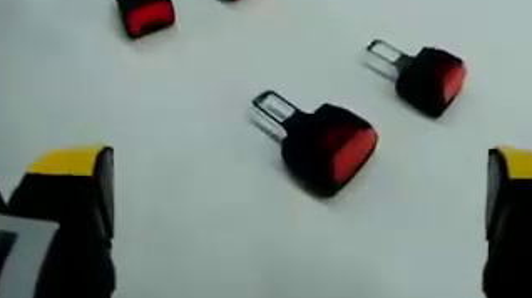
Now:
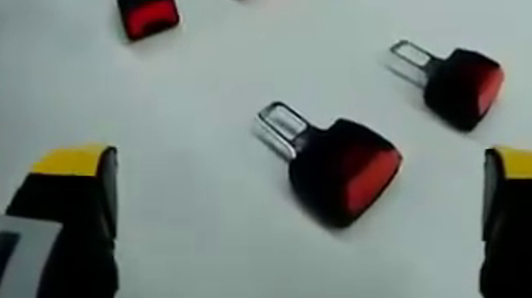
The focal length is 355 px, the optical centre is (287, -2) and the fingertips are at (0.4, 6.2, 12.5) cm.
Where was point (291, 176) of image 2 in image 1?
[283, 154]
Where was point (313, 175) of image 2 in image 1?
[303, 152]
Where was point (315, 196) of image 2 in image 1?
[304, 170]
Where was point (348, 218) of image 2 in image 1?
[334, 188]
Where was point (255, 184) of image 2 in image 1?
[249, 162]
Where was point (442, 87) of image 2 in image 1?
[412, 81]
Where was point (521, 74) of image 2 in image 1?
[488, 74]
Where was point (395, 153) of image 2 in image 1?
[372, 132]
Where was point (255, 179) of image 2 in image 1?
[249, 158]
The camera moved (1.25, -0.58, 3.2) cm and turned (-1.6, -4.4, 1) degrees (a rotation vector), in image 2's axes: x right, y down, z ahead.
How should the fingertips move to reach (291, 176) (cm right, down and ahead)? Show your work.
Same point in image 1: (283, 154)
Lens distortion: too large to triangulate
Depth ≈ 17.0 cm
Right of the camera ≈ 0.2 cm
Down from the camera ≈ 9.4 cm
Offset = (right, down, depth) - fingertips = (0.2, 9.4, 17.0) - (0.4, 6.2, 12.5) = (-0.2, 3.2, 4.5) cm
Would closing now pinch that exact spot? no
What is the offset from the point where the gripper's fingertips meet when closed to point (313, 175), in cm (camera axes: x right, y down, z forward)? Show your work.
Same point in image 1: (303, 152)
Lens distortion: too large to triangulate
Depth ≈ 16.0 cm
Right of the camera ≈ 1.3 cm
Down from the camera ≈ 8.8 cm
Offset = (right, down, depth) - fingertips = (1.3, 8.8, 16.0) - (0.4, 6.2, 12.5) = (0.9, 2.6, 3.5) cm
Would closing now pinch that exact spot? no
